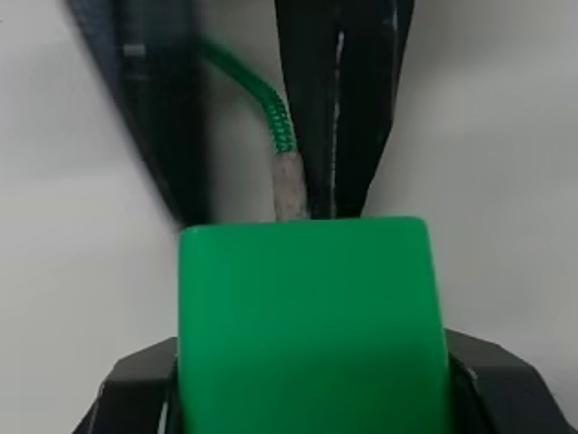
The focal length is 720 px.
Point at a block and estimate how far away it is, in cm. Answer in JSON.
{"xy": [313, 370], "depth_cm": 7.5}
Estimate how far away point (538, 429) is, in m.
0.066
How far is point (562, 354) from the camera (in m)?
0.098
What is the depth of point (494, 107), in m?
0.112
